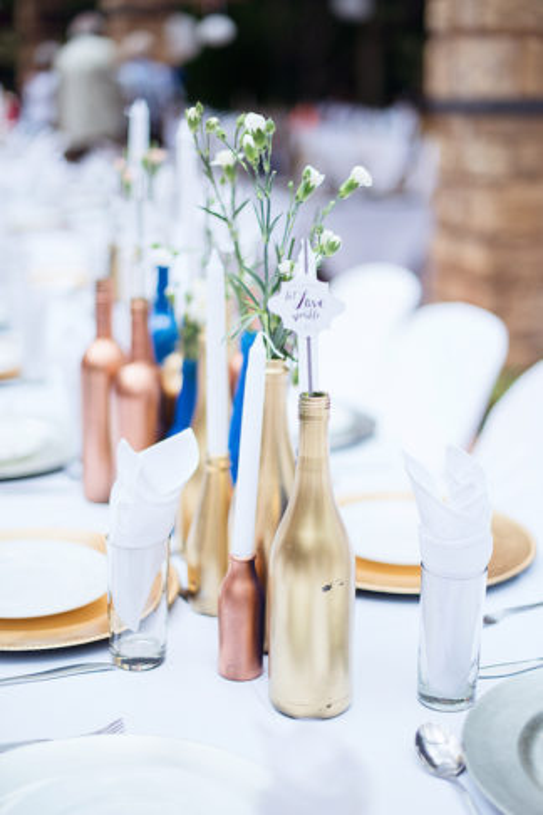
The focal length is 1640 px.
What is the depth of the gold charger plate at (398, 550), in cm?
182.8
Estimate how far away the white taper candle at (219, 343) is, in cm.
170.9
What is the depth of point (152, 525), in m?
1.56
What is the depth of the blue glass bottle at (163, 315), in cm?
219.2
